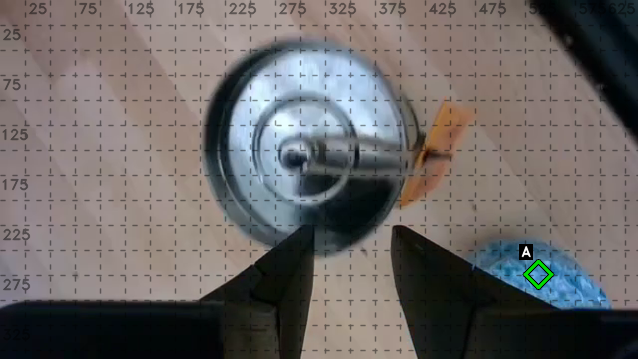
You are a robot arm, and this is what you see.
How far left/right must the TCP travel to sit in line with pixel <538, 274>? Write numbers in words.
eight centimetres right
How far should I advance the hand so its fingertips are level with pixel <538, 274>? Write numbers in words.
two centimetres
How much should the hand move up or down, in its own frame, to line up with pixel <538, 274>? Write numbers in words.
three centimetres down
